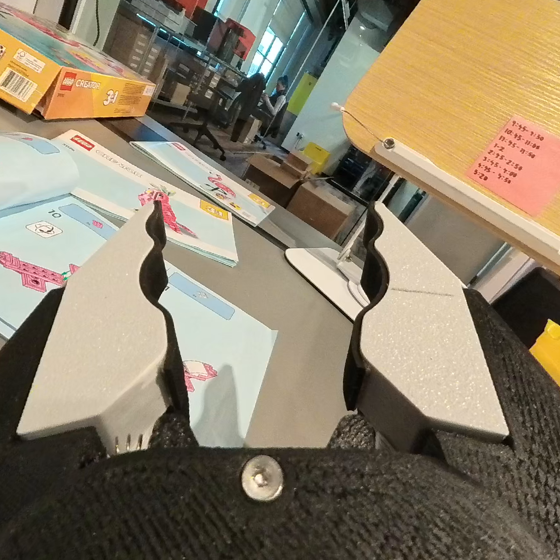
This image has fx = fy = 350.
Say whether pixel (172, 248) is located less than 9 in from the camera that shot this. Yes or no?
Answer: no
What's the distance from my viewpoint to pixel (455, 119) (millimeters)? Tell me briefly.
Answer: From the lens, pixel (455, 119) is about 365 mm away.
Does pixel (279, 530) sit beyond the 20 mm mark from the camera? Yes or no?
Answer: yes
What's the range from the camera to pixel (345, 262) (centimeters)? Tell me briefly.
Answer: Pixel (345, 262) has a depth from the camera of 49.1 cm.
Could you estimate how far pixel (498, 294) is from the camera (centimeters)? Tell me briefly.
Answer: Along the camera's viewing axis, pixel (498, 294) is 390.2 cm out.
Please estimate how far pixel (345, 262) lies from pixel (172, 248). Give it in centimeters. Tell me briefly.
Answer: The straight-line distance between pixel (345, 262) and pixel (172, 248) is 26.7 cm.
